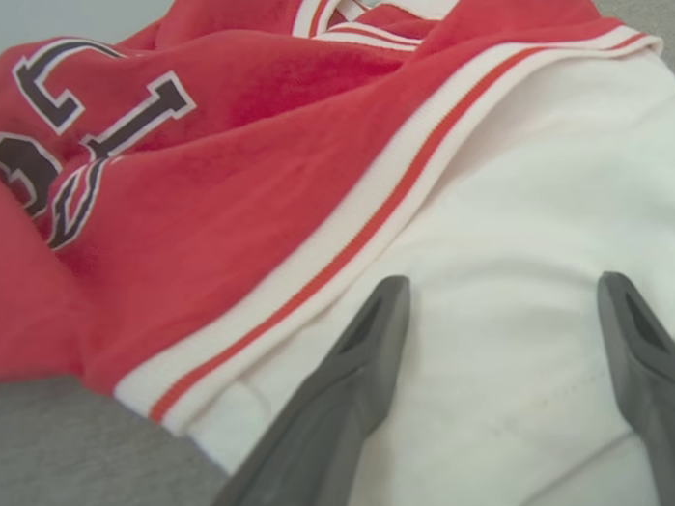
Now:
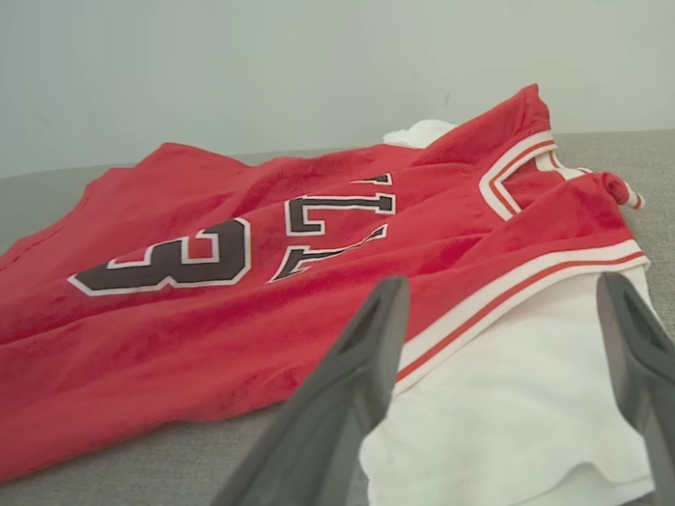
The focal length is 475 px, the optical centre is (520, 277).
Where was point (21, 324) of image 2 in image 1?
out of view
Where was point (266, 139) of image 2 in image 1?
hidden
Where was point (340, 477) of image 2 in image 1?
on the gripper
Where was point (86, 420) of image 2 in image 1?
out of view
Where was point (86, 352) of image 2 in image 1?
out of view
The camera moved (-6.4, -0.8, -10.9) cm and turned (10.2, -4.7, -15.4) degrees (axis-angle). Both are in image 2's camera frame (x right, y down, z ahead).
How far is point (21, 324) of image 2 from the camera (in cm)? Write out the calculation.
In image 1: out of view, so can't triangulate
Estimated depth ≈ 21.6 cm
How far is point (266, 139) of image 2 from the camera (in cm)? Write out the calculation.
In image 1: hidden, so can't triangulate
Estimated depth ≈ 65.7 cm
